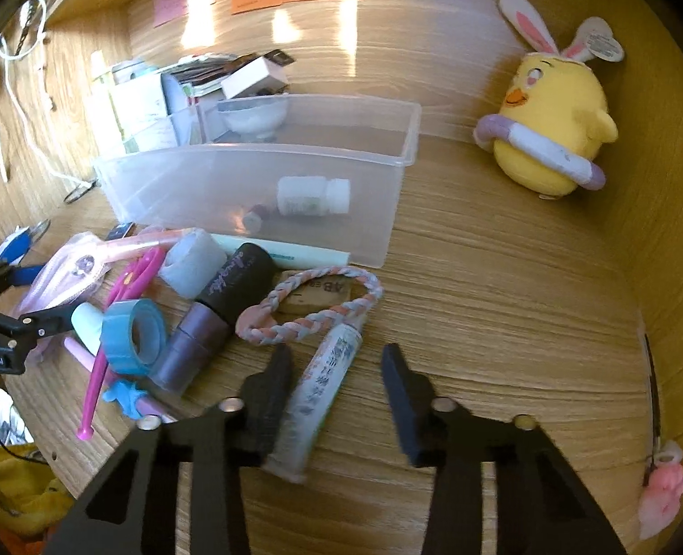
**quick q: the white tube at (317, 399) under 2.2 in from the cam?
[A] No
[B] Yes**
A

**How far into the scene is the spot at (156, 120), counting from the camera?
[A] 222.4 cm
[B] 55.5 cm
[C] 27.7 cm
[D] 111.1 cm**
C

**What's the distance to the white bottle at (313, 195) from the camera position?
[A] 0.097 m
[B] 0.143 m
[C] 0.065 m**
B

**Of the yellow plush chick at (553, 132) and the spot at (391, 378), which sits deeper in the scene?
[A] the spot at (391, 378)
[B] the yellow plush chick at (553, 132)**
B

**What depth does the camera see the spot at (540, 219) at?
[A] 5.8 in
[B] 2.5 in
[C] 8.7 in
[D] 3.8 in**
C

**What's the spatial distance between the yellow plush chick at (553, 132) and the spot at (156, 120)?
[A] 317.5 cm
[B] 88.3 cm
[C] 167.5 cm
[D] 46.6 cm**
D

